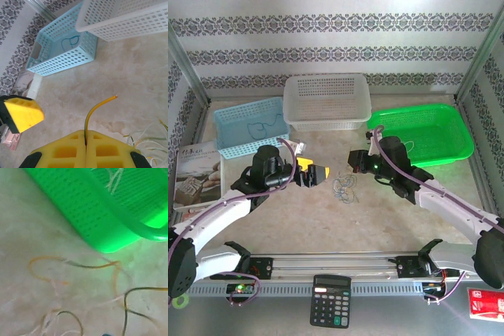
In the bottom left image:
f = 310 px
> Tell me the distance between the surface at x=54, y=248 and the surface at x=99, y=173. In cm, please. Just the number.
19
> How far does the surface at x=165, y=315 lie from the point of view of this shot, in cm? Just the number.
41
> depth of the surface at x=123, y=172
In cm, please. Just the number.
55
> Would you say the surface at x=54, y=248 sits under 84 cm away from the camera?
Yep
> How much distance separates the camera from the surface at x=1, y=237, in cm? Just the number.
34
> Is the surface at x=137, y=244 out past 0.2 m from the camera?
Yep
